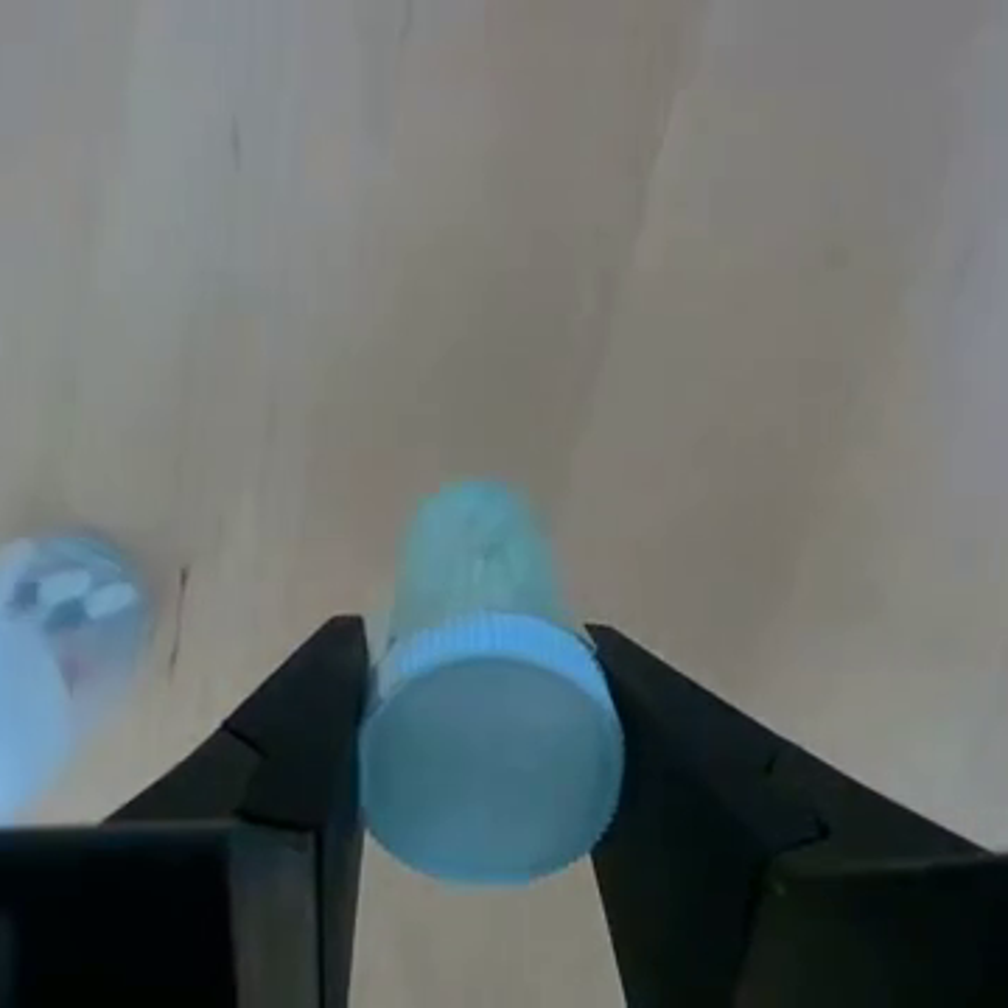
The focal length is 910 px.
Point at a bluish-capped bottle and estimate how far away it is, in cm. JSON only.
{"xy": [485, 735], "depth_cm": 8.2}
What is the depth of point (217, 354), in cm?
16.5
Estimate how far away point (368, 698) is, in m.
0.085
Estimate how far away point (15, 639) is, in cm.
12.7
